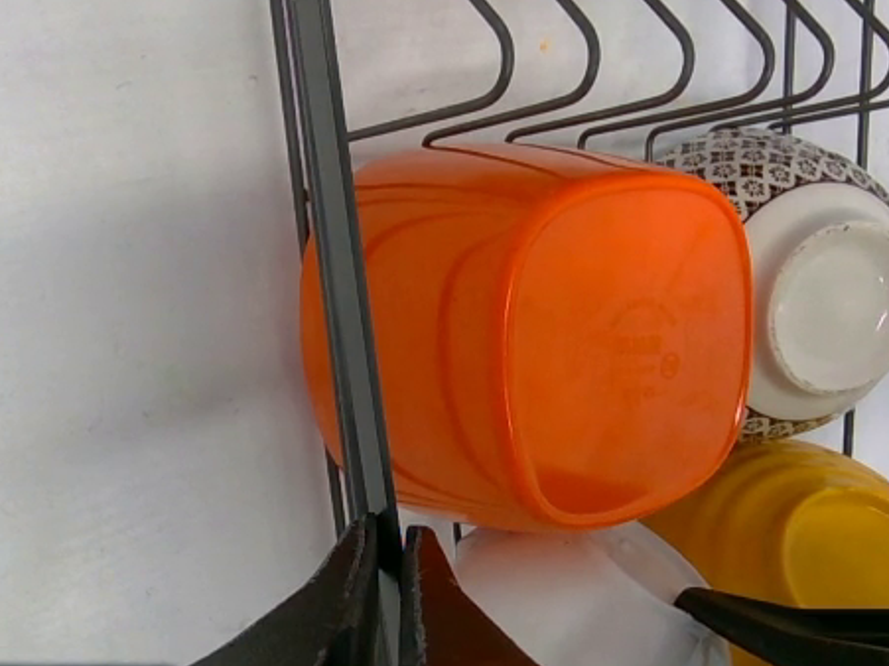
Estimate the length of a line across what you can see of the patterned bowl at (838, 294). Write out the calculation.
Physical size ≈ 9.6 cm
Opposite edges: (764, 131), (847, 408)
Apparent size = √((847 - 764)² + (408 - 131)²) = 289 px
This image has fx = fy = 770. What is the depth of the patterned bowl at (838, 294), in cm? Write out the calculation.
Distance from the camera = focal length × physical size / apparent size = 770 × 9.6 / 289 = 25.6 cm
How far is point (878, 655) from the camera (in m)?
0.16
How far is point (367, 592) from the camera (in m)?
0.11
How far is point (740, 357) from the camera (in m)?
0.20
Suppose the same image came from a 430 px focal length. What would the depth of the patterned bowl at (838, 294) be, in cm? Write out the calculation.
Distance from the camera = focal length × physical size / apparent size = 430 × 9.6 / 289 = 14.3 cm
